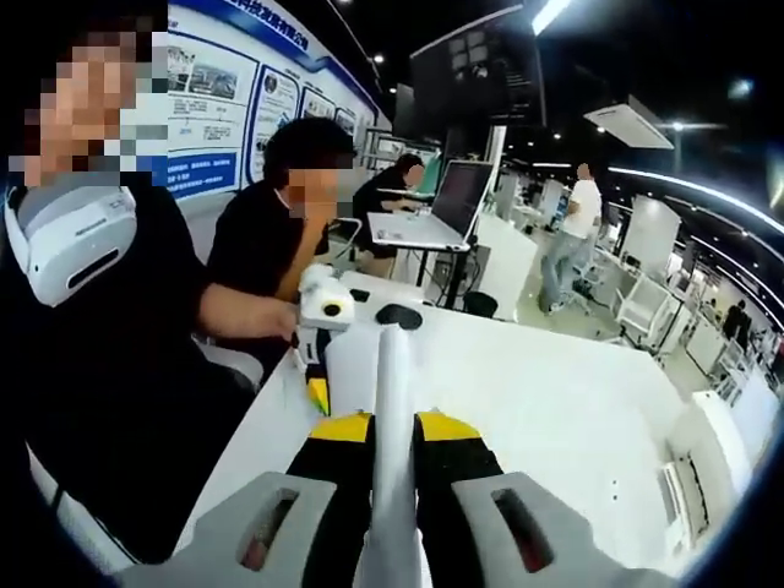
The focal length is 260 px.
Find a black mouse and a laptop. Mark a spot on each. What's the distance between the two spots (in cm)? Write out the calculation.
Black mouse: at (393, 312), depth ≈ 56.2 cm
Laptop: at (445, 229), depth ≈ 78.0 cm
Offset across the image ≈ 29.5 cm
Depth offset = 78.0 − 56.2 = 21.8 cm
Total distance = √(offset across the image² + depth offset²) = √(29.5² + 21.8²) = 36.7 cm
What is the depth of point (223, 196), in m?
1.42
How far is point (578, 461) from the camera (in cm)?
28.1
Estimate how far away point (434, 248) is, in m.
0.66
